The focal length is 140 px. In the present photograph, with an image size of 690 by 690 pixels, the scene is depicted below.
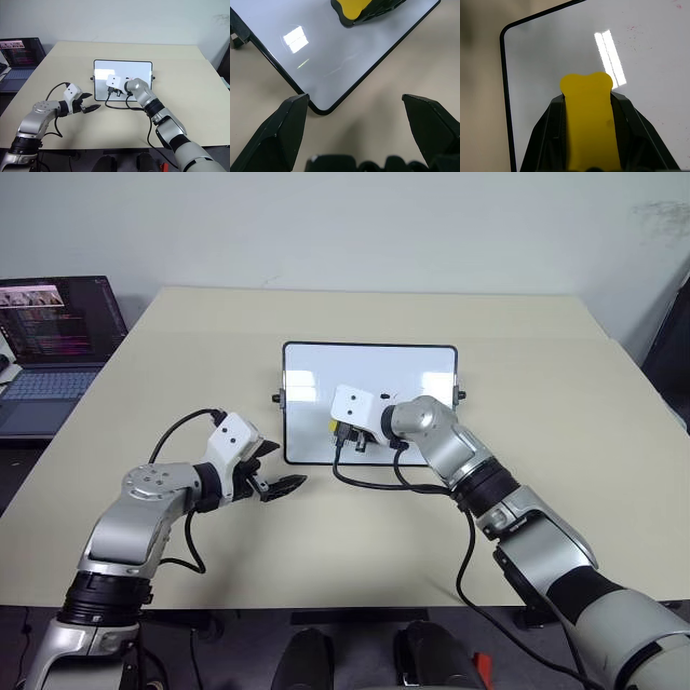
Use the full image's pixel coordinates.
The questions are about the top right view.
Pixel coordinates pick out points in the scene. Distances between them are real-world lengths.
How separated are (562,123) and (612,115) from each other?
3.1 centimetres

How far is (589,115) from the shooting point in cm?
8.5

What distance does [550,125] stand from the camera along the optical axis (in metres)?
0.067

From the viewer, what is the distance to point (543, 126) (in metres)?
0.066

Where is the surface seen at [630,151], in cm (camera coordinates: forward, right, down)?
(6.3, 2.6, 3.0)

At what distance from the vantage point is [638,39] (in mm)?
127

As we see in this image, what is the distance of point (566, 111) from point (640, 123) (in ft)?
0.135

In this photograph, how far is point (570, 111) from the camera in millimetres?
86

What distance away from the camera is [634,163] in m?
0.065

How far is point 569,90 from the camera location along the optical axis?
0.302 ft

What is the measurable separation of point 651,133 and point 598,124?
2.8 centimetres

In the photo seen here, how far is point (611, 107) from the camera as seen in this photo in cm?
8.6

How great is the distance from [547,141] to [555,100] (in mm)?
29

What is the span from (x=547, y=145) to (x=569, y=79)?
0.048m

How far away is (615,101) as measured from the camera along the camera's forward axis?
0.084 m

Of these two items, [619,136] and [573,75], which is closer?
[619,136]

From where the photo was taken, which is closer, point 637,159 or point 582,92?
point 637,159

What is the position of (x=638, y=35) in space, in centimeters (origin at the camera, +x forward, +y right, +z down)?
(12.7, 5.9, -4.6)

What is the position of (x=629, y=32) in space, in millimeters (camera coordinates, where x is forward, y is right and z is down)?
(128, 51, -49)

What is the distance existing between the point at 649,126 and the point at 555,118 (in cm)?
4.5
